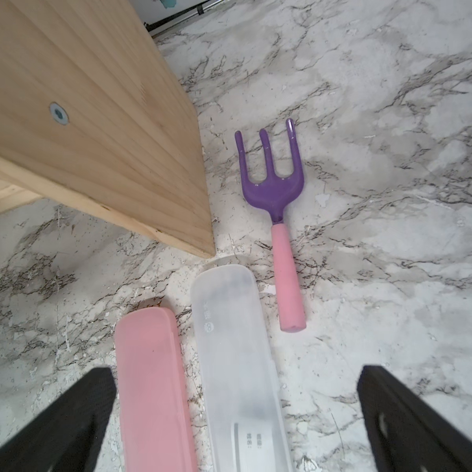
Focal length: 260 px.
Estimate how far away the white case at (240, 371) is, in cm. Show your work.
Real size ≈ 7.8 cm
Opposite edges: (201, 378), (275, 365)
Apparent size = √((275 - 201)² + (378 - 365)²) = 75 px
Distance from the camera = focal length × real size / apparent size = 260 × 7.8 / 75 = 27.0 cm
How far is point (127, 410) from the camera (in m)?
0.294
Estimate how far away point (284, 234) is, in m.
0.278
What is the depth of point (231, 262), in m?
0.306
